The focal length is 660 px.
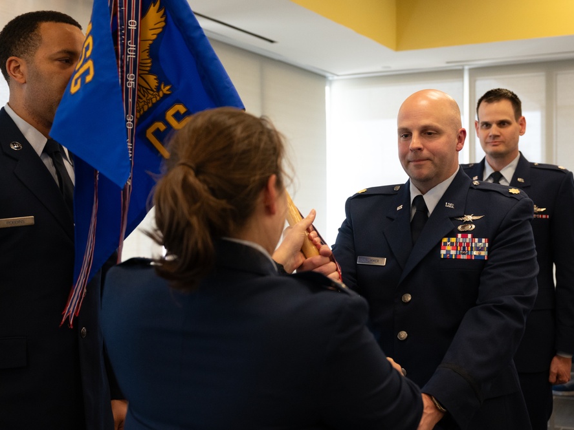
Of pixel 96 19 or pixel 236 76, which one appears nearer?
pixel 96 19

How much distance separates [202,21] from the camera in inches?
182

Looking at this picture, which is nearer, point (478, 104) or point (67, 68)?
point (67, 68)

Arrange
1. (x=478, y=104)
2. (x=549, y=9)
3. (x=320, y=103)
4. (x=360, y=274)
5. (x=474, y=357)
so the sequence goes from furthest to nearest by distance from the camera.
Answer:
(x=320, y=103), (x=549, y=9), (x=478, y=104), (x=360, y=274), (x=474, y=357)

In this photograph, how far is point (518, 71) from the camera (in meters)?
6.19

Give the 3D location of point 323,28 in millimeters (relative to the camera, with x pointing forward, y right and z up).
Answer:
(4928, 270, 1386)

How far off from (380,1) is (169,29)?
4.09 meters

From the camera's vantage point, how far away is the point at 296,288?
1.04 m

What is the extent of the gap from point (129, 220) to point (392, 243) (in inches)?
29.9

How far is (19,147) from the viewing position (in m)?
1.70

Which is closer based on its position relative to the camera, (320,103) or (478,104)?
(478,104)

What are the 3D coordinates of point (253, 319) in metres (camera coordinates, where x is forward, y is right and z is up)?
(1.00, -0.05, -0.16)

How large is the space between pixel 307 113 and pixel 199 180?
551cm

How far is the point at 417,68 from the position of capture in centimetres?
650

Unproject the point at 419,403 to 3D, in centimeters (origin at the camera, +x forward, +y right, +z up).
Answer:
(111, 22, -32)

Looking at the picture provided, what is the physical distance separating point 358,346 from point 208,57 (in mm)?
1085

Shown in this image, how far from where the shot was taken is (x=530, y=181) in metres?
3.01

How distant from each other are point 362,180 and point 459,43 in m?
1.81

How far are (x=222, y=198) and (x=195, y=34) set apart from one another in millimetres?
936

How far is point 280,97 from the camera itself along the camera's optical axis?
601 centimetres

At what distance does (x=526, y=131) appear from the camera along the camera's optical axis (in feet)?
20.0

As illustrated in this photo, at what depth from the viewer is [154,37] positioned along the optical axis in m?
1.85

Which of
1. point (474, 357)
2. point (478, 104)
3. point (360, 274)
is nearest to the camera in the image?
point (474, 357)
